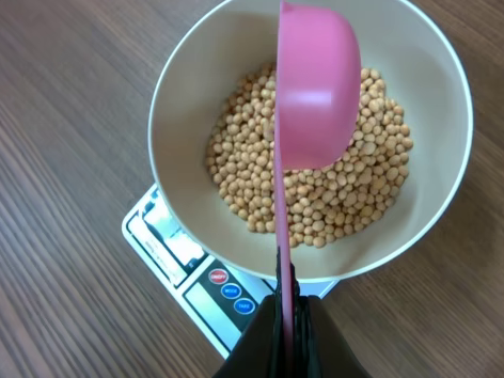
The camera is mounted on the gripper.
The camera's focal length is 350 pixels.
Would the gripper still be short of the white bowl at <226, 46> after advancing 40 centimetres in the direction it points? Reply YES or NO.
NO.
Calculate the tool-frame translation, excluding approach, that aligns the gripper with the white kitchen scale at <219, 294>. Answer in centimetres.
5.4 centimetres to the left and 10.5 centimetres down.
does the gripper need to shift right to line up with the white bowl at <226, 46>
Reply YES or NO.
NO.
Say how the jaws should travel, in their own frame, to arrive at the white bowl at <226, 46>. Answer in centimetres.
4.3 centimetres to the left, 6.0 centimetres up and 16.1 centimetres forward.
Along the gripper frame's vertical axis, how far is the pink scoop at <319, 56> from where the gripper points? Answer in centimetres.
6.3 centimetres up.
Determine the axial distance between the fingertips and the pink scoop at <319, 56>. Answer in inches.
Roughly 1.6 inches.
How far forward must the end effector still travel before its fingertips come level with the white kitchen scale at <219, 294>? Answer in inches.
Roughly 4.9 inches.
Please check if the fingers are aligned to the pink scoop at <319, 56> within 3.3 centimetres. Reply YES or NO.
NO.
